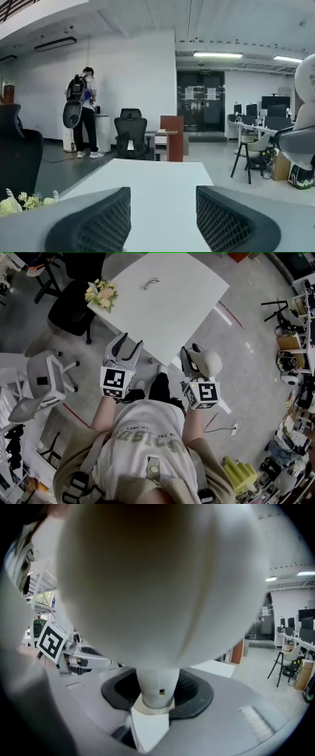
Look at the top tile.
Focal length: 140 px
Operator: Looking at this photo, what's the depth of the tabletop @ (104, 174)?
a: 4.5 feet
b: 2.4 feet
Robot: b
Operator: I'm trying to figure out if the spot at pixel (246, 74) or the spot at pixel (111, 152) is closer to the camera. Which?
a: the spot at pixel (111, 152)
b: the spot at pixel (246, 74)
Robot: a
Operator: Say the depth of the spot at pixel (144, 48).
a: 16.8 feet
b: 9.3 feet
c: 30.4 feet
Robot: b
